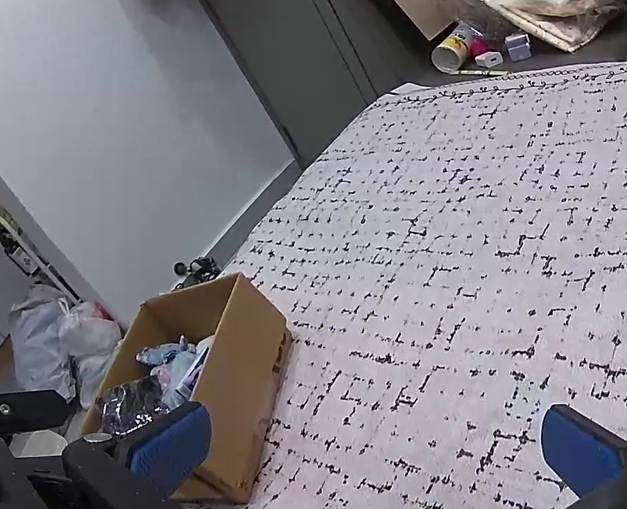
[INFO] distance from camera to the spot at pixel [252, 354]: 18.1 inches
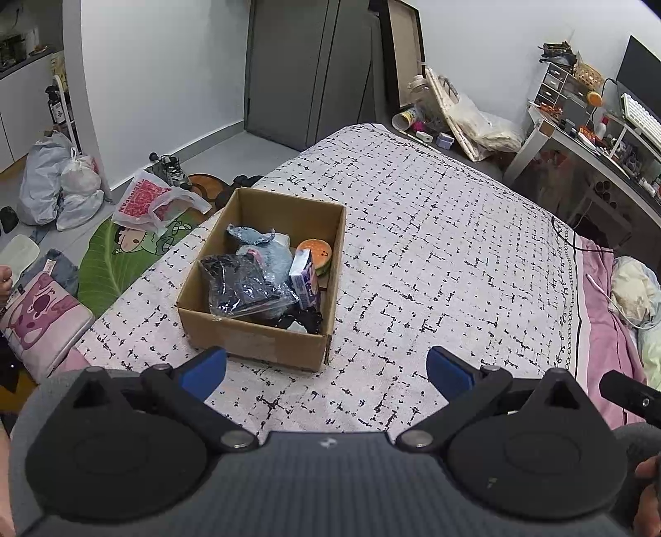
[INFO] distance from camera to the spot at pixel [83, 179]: 36.0 inches
